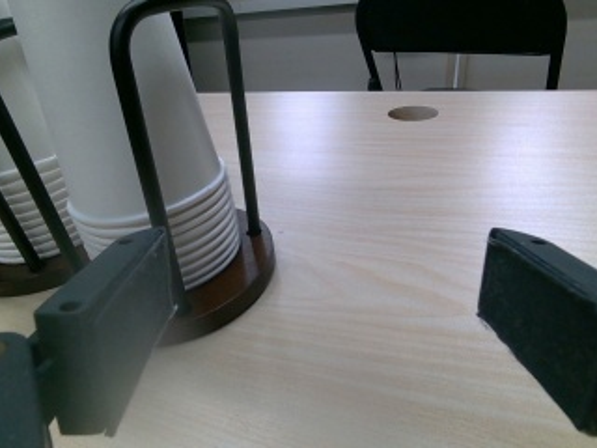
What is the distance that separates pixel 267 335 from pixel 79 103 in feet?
0.386

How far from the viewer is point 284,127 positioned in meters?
0.412

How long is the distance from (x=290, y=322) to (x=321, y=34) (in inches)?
59.88

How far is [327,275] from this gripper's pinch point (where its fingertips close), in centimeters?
9.8

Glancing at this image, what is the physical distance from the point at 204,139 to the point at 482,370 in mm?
146

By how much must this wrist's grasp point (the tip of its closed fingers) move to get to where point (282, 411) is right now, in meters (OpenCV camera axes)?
(-0.012, 0.061, 0.033)

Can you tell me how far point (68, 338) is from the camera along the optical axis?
0.204 ft

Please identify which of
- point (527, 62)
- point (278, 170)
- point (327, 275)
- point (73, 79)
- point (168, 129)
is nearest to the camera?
point (73, 79)

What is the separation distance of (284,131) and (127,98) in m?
0.278

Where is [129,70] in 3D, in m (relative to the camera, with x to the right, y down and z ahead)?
(-0.054, -0.049, 0.128)

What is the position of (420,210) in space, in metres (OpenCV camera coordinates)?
(0.076, -0.009, 0.253)

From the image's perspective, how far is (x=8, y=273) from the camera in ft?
0.713

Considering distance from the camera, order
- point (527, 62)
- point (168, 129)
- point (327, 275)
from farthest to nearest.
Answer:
1. point (527, 62)
2. point (327, 275)
3. point (168, 129)

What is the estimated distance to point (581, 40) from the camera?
4.045ft

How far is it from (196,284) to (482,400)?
125mm

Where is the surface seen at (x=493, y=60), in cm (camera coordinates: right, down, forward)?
(65.0, -54.5, 135.8)

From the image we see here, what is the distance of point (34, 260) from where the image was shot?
0.214 meters

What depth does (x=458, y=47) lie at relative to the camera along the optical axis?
0.894 meters

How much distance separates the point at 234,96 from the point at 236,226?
64 mm

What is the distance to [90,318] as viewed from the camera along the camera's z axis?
0.063m

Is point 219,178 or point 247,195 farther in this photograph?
point 247,195

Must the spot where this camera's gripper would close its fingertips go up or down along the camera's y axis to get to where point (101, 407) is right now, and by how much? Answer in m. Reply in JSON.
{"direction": "down", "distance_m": 0.025}

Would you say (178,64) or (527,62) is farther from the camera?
(527,62)

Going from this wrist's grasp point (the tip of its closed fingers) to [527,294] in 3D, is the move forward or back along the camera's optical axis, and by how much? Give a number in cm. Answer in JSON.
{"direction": "back", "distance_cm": 3.0}

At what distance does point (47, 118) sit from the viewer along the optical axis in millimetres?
155

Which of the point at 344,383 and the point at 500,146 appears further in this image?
the point at 500,146

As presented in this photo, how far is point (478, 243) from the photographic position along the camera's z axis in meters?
0.218
